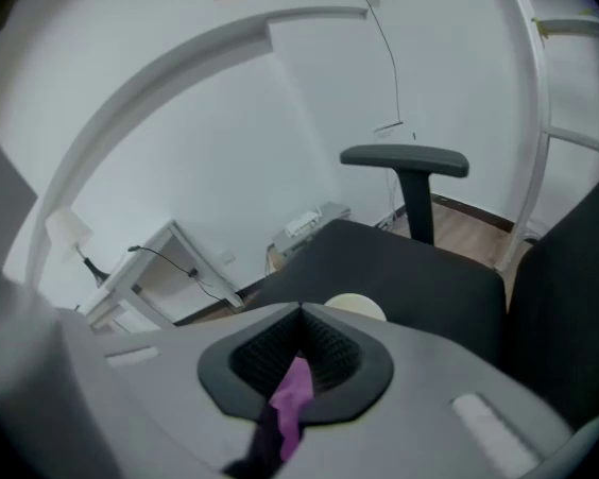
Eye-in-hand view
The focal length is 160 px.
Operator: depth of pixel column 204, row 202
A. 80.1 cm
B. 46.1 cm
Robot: A.
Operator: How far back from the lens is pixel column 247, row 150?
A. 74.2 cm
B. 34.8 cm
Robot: A.
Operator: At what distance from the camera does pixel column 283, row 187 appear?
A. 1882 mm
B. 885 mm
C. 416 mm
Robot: B.
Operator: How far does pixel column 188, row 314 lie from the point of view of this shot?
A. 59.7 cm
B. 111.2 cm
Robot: B.
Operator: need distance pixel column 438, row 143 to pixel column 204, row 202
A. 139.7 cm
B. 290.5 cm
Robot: A.
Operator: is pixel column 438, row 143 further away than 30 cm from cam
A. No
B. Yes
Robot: B.
